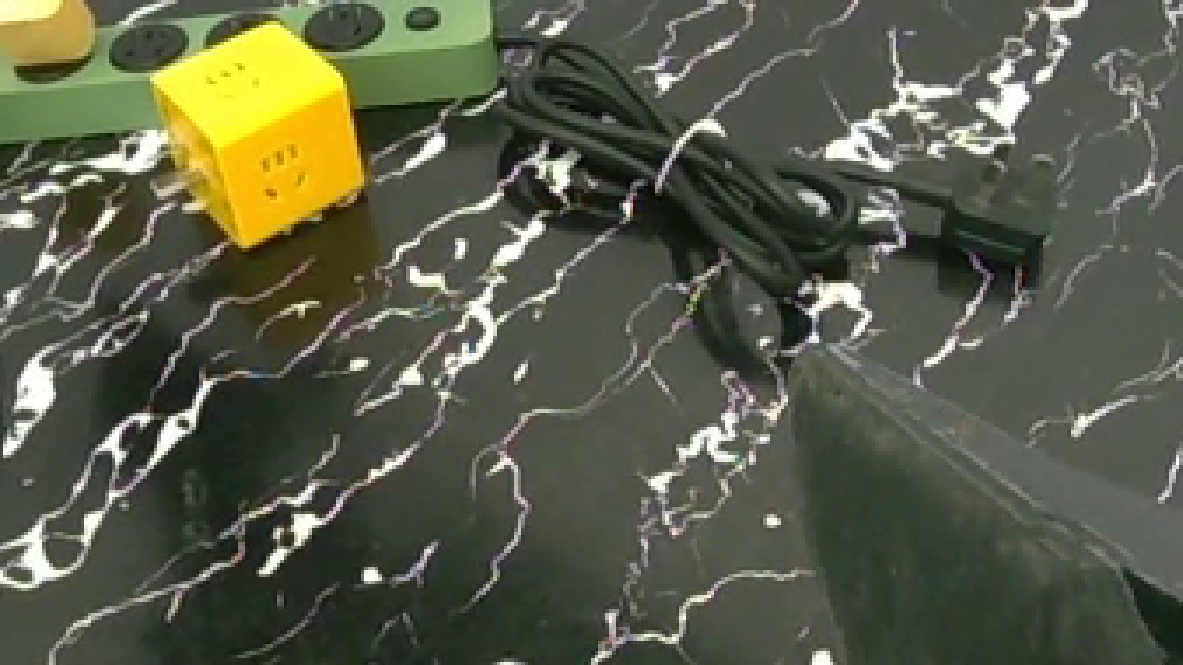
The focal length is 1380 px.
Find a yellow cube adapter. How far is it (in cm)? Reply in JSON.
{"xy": [257, 110], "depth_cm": 52.5}
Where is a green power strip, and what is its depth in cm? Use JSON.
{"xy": [418, 47], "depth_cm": 59.7}
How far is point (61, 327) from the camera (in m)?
0.533
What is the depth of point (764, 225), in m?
0.509
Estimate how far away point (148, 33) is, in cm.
62.7
